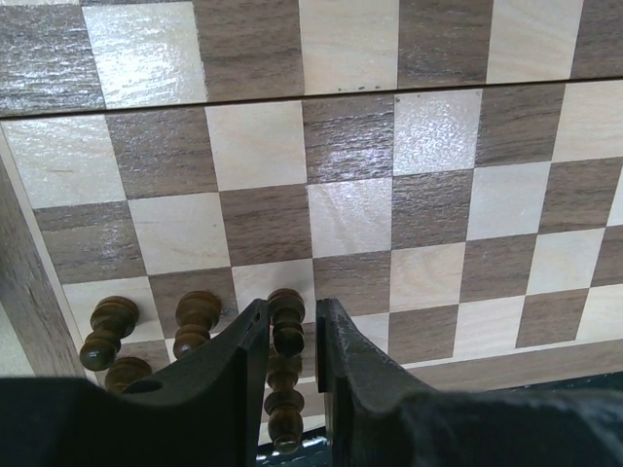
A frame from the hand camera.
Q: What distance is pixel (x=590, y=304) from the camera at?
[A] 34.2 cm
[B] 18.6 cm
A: B
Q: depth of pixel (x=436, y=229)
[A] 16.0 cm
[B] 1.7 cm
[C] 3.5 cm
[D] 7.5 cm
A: A
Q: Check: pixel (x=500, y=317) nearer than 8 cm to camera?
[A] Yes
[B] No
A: B
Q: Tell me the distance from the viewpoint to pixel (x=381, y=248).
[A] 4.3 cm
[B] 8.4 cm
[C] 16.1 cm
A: C
